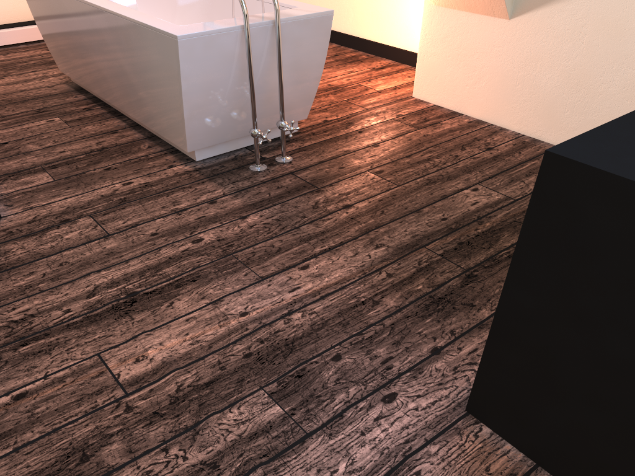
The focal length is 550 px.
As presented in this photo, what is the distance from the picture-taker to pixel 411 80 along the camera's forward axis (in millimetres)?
3860

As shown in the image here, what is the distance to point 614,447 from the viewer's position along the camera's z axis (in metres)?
1.15

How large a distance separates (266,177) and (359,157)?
517 millimetres

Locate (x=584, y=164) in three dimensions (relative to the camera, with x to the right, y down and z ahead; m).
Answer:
(0.45, -0.16, 0.92)

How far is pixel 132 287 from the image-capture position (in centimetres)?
192

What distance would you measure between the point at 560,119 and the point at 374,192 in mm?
1148

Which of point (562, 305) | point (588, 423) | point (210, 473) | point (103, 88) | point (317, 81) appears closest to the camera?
point (562, 305)

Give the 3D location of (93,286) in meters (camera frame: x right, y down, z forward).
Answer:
(-0.79, 0.09, 1.93)

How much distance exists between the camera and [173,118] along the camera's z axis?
255 centimetres

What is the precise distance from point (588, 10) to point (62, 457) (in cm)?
277

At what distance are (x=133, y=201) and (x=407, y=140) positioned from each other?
1.47m

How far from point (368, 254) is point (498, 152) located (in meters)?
1.20

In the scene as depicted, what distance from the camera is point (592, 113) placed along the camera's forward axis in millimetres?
2712

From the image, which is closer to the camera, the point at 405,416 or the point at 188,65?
the point at 405,416

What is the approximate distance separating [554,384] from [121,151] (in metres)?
2.42

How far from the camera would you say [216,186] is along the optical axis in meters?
2.54

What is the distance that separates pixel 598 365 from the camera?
3.55 feet

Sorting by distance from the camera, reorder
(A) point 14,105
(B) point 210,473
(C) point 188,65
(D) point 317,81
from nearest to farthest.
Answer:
(B) point 210,473 → (C) point 188,65 → (D) point 317,81 → (A) point 14,105

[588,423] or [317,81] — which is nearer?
[588,423]

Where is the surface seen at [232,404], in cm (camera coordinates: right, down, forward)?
(-23, 40, 151)

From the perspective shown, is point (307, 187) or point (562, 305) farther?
point (307, 187)

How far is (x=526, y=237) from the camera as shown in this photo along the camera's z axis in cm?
108

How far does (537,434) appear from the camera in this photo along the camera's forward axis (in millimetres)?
1313
